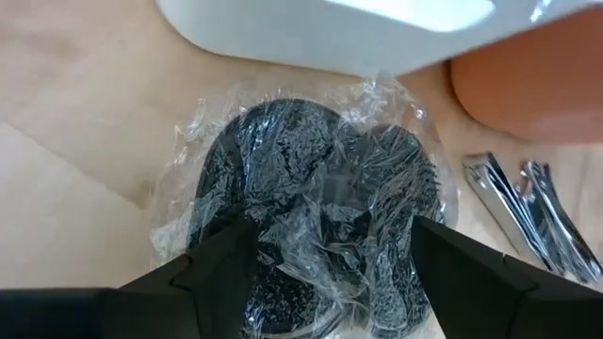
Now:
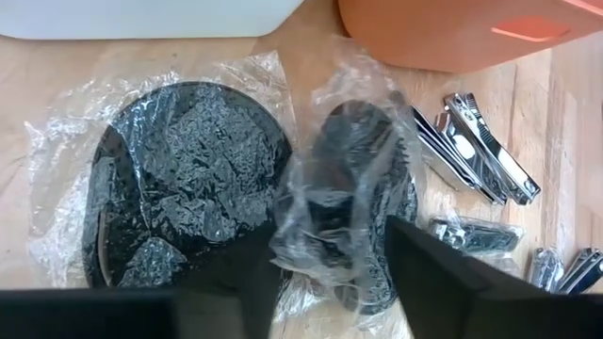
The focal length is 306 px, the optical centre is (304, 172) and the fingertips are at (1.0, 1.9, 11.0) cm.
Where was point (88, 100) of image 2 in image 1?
[225, 102]
